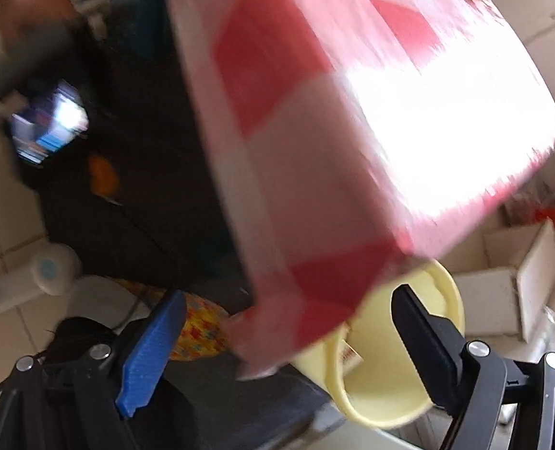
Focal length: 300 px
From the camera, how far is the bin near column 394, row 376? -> 37.7 cm
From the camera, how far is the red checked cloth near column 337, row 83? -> 7.5 cm
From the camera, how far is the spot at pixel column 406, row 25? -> 10.6 cm
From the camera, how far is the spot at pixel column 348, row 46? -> 8.0 cm
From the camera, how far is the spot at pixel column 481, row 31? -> 17.5 cm
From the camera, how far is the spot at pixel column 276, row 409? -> 46.5 cm
